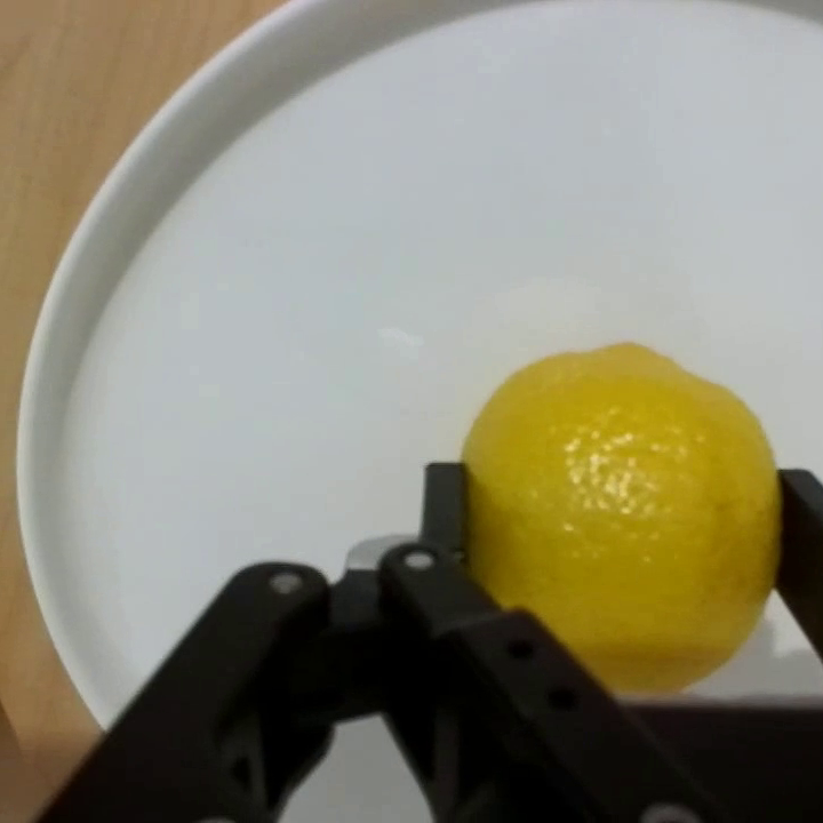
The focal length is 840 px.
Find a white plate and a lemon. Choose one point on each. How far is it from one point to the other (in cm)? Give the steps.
White plate: pixel (796, 190), depth ≈ 17.7 cm
Lemon: pixel (617, 455), depth ≈ 14.5 cm
Difference in the image plane ≈ 6.9 cm
Depth difference = 17.7 - 14.5 = 3.2 cm
Total distance = √(difference in the image plane² + depth difference²) = √(6.9² + 3.2²) = 7.6 cm
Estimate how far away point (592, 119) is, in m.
0.169
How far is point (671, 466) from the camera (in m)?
0.144
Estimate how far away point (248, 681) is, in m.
0.094
